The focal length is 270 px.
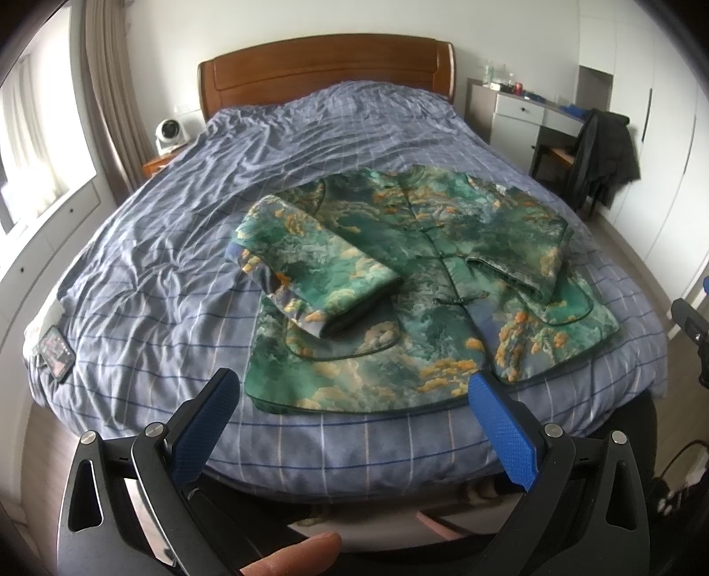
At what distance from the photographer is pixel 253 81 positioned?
1.36 m

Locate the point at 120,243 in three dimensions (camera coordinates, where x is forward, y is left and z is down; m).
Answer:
(0.514, 0.605, -0.127)

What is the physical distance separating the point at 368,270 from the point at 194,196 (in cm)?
62.2

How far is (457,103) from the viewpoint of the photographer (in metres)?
1.63

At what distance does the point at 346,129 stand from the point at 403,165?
1.847 ft

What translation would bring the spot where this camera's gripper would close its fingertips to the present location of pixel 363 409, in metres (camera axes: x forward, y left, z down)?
(0.127, -0.012, 0.083)

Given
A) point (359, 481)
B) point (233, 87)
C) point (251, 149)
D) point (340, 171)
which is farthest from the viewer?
point (233, 87)

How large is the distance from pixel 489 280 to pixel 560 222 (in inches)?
9.48

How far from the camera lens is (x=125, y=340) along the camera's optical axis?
32.1 cm

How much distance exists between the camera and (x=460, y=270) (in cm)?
38.0

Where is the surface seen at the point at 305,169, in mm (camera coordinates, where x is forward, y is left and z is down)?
(702, 130, -344)

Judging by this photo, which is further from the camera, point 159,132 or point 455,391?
point 159,132

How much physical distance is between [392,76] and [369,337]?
1.88 meters

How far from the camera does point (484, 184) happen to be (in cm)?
58.4

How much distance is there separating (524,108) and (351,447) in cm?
203.5

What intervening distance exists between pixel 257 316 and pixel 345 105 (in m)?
1.39

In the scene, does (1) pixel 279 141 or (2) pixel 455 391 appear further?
(1) pixel 279 141

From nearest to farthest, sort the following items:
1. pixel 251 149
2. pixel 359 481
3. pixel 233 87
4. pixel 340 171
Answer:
pixel 359 481 < pixel 340 171 < pixel 251 149 < pixel 233 87

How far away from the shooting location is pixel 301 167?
27.43 inches

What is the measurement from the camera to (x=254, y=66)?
4.230 feet

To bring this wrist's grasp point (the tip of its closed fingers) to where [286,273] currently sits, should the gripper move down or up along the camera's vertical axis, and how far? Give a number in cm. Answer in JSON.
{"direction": "up", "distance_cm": 6.0}

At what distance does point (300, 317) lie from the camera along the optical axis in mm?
316

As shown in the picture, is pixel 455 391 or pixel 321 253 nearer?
pixel 455 391

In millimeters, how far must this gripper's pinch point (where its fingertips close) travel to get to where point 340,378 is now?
158

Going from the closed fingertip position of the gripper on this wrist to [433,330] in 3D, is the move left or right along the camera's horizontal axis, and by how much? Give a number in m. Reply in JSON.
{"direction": "right", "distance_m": 0.096}

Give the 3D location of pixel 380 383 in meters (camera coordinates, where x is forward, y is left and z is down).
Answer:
(0.276, -0.030, 0.095)

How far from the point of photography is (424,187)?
591mm
